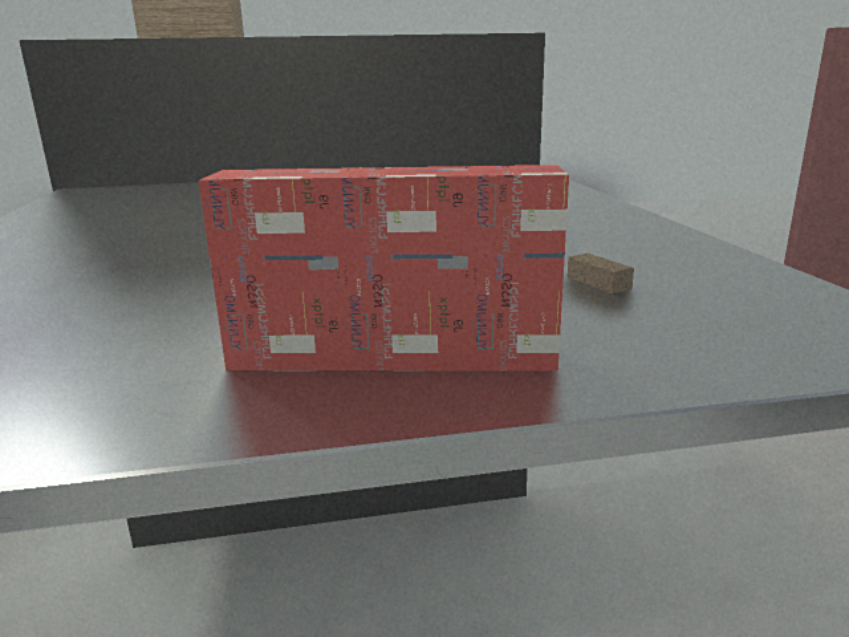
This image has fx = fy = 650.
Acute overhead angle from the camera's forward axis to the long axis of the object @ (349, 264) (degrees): 87 deg
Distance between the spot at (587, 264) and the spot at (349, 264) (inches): 11.3 in
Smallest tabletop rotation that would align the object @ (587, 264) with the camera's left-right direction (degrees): 61 deg
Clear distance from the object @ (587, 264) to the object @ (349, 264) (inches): 5.6 in
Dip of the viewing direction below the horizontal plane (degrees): 21 deg
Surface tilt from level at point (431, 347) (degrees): 90 deg
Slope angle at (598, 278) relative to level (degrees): 90 deg
